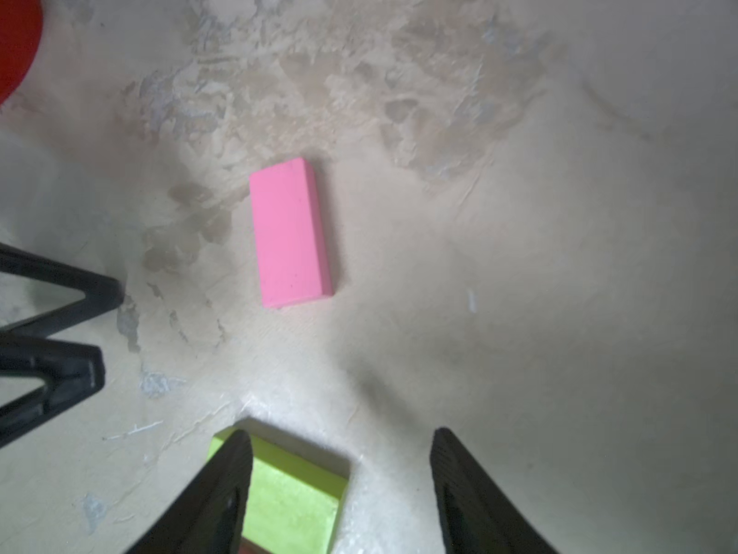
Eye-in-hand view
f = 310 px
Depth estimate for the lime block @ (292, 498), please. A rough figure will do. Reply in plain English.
Approximately 122 millimetres.

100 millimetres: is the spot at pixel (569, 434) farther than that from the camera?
Yep.

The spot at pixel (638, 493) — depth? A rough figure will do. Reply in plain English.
It's roughly 119 millimetres from the lens.

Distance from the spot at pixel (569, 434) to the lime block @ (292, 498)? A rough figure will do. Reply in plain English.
About 109 millimetres, straight-line.

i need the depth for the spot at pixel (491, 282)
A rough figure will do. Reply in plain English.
Its depth is about 135 millimetres.

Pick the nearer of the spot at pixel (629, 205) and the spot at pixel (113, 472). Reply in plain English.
Should be the spot at pixel (629, 205).

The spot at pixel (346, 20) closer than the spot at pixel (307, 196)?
Nope.

